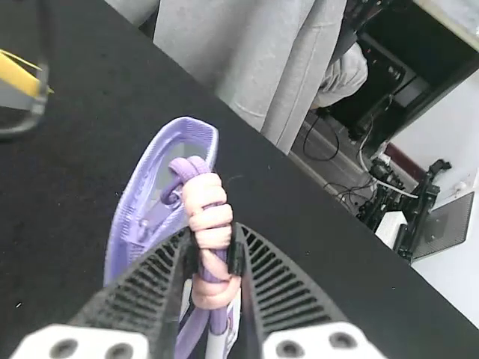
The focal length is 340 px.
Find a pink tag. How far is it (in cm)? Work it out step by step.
Pixel: (210, 213)
Edges: (204, 173), (218, 307)
Size in pixels = sqrt((218 - 204)^2 + (307 - 173)^2) = 135 px
Actual size: about 5.3 cm
Depth = focal length * actual size / size in pixels = 340 * 5.3 / 135 = 13.3 cm
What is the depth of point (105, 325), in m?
0.08
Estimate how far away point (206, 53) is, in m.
0.60
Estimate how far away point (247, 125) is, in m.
0.49
